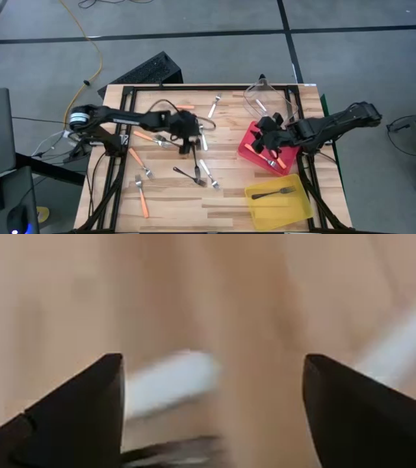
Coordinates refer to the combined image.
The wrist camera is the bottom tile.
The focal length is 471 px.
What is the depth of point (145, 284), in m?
0.214
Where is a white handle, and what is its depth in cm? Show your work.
Location: (170, 378)
Edges: (159, 361), (176, 404)
Apparent span = sqrt((176 - 159)^2 + (404 - 361)^2) = 46 px
Real span ≈ 1.9 cm
Depth = focal length * real span / apparent span = 471 * 1.9 / 46 = 19.5 cm
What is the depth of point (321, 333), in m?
0.204
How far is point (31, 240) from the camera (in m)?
0.224
